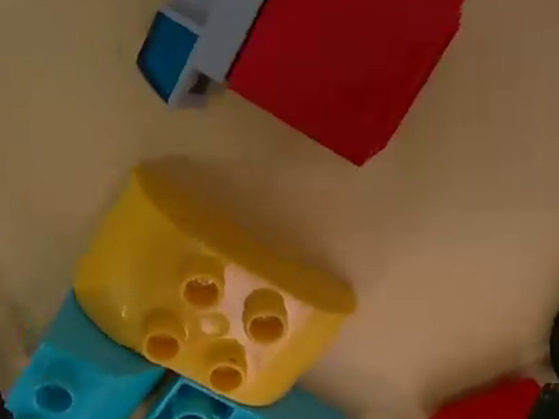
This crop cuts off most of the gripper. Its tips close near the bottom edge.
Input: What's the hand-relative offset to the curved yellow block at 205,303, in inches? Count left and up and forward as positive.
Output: (+0.5, +0.1, +1.1)
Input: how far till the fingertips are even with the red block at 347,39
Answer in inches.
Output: 1.1
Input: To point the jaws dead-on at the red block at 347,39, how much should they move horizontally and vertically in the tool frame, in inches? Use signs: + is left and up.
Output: (-0.5, +2.3)
